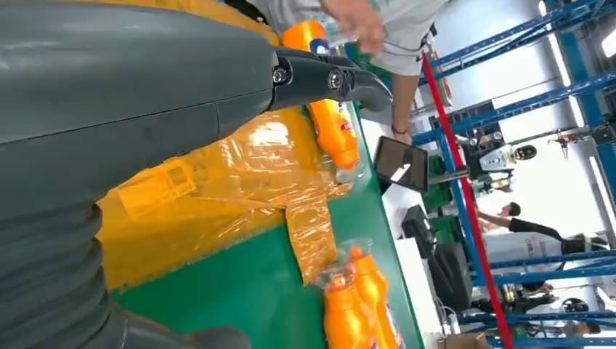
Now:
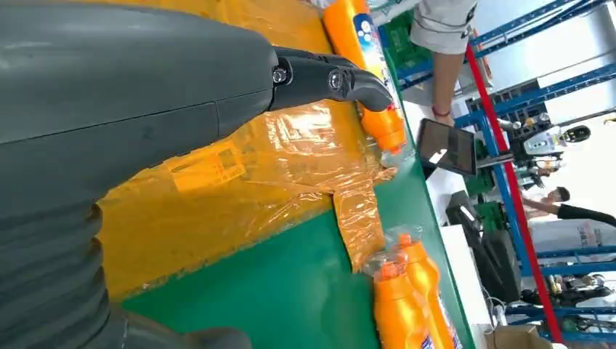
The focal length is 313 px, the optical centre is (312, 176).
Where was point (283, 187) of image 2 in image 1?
[234, 202]
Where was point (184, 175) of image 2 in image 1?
[131, 192]
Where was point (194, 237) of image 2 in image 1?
[139, 252]
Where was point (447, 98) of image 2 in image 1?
[404, 117]
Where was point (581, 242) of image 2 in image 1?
[528, 253]
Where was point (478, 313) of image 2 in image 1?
[428, 321]
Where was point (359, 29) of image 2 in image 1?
[315, 53]
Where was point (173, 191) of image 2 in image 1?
[120, 208]
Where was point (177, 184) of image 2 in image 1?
[123, 201]
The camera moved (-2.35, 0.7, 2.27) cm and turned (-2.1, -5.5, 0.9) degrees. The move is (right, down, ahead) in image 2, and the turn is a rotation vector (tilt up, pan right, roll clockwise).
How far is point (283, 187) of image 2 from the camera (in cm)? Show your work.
Same point in image 1: (234, 202)
Lens distortion: small
Corrected for the turn = (234, 202) rotated by (2.1, 5.5, -0.9) degrees = (266, 191)
Parallax in x = 266 - 283 = -17 px
Pixels from centre = 266 - 312 = -46 px
Depth = (focal length * move right - pixels from centre * move ahead) / parallax = (313 * (-2.35) - (-46) * 2.27) / (-17) = (-735.55 - (-104.42)) / (-17) = -631.13 / (-17) = 37.1 cm
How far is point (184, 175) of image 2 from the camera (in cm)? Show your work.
Same point in image 1: (131, 192)
Lens distortion: small
Corrected for the turn = (131, 192) rotated by (2.1, 5.5, -0.9) degrees = (169, 182)
Parallax in x = 169 - 184 = -15 px
Pixels from centre = 169 - 312 = -143 px
Depth = (focal length * move right - pixels from centre * move ahead) / parallax = (313 * (-2.35) - (-143) * 2.27) / (-15) = (-735.55 - (-324.61)) / (-15) = -410.94 / (-15) = 27.4 cm
